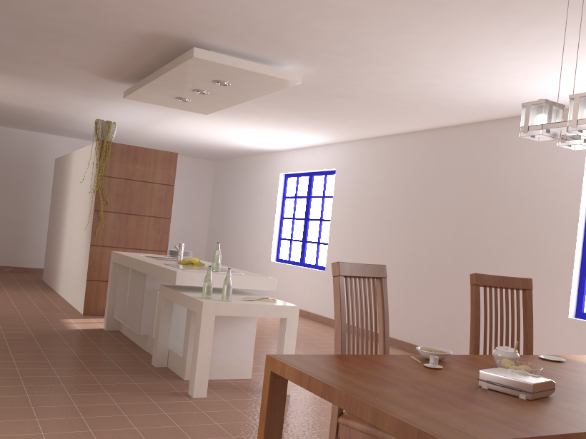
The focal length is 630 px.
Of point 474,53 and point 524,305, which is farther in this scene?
point 474,53

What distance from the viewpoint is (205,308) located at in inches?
166

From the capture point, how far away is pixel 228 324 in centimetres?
482

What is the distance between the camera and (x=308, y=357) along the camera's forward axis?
83.7 inches

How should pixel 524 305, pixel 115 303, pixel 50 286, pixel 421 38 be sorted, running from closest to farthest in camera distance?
pixel 524 305
pixel 421 38
pixel 115 303
pixel 50 286

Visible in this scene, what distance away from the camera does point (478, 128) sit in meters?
6.42

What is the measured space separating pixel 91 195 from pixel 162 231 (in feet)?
2.99

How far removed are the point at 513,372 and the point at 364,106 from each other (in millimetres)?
4622

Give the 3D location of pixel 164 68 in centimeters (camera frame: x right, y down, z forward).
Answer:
(-105, -124, 528)

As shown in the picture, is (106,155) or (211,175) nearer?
(106,155)

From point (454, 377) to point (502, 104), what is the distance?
4.08 meters

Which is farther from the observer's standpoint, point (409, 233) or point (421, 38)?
point (409, 233)

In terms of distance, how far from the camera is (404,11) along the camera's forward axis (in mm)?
3666

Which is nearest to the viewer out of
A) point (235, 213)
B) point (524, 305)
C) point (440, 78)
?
point (524, 305)

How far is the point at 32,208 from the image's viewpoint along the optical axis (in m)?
11.4

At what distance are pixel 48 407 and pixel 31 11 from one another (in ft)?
8.81

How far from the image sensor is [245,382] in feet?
15.7

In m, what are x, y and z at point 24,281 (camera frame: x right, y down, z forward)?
(-4.18, 0.97, 9.98)

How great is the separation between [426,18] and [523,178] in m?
2.61

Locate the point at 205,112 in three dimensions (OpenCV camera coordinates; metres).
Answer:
(-0.93, -1.14, 6.82)

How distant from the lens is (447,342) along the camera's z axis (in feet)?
21.2

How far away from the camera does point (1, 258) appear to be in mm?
11156

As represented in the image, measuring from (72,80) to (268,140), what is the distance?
10.7 ft
